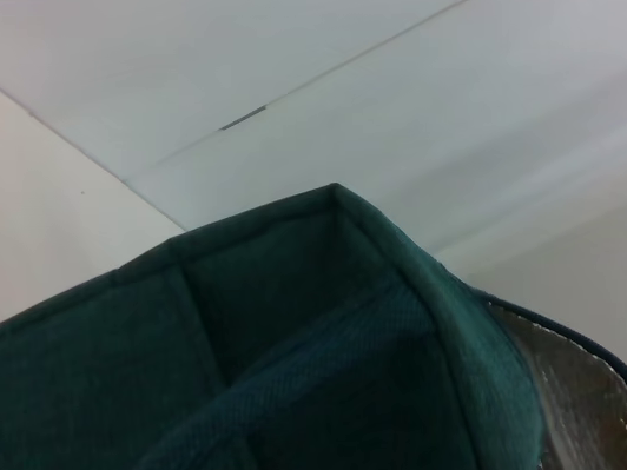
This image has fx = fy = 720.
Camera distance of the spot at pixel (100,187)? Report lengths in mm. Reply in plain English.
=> Along the camera's viewing axis, the spot at pixel (100,187) is 580mm out.
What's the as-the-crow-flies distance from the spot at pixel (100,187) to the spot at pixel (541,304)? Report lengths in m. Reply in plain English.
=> The vector from the spot at pixel (100,187) to the spot at pixel (541,304) has a length of 1.199m.
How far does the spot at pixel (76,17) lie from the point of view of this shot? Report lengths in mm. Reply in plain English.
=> The range from the camera to the spot at pixel (76,17) is 437mm.
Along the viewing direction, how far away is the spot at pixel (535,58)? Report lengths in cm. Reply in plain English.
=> Along the camera's viewing axis, the spot at pixel (535,58) is 72.3cm out.
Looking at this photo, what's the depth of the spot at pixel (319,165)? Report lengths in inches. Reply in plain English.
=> The camera sees the spot at pixel (319,165) at a depth of 29.6in.
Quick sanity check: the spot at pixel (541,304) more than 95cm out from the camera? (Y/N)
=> Y
